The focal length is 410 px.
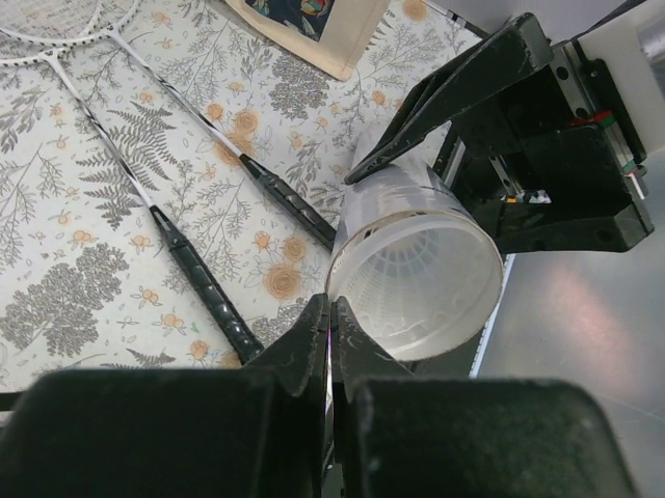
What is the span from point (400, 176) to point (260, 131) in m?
0.350

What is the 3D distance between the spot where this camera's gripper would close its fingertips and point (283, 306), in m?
0.320

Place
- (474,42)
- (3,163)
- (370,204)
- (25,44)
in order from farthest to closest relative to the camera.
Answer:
(474,42), (25,44), (3,163), (370,204)

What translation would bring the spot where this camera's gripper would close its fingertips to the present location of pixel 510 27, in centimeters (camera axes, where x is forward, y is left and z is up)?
(0.9, -7.2, 10.9)

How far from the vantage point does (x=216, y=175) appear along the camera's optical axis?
0.479 m

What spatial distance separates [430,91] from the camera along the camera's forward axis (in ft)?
0.749

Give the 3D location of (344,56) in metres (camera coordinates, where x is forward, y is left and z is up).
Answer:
(0.533, -0.014, 0.260)

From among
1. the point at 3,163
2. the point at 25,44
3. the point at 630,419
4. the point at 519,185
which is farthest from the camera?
the point at 630,419

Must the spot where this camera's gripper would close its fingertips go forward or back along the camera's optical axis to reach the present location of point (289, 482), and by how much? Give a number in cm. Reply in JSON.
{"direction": "back", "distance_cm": 9.3}

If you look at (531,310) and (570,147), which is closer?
(570,147)

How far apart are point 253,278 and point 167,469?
17.27 inches

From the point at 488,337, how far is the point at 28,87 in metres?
0.618

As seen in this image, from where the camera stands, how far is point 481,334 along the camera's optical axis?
0.508 metres

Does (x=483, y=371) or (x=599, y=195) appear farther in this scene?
(x=483, y=371)

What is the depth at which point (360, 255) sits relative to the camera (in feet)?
0.464

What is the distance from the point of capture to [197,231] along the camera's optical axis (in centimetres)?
45.8

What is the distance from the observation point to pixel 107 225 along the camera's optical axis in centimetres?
43.7

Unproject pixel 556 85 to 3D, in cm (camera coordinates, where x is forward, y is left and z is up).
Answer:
(18.3, -10.1, 7.6)

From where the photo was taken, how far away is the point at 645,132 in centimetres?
16.9

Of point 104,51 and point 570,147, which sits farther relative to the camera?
point 104,51

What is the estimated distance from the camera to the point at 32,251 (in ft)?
1.359

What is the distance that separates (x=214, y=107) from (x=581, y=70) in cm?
42.6

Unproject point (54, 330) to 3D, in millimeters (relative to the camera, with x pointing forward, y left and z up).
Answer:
(402, 280, -78)

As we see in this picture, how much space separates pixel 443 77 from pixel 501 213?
8.7 centimetres

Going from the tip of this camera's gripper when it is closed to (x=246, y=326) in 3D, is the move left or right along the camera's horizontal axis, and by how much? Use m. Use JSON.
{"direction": "left", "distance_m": 0.090}

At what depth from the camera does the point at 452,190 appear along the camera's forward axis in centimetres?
54.7

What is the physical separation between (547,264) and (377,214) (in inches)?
19.44
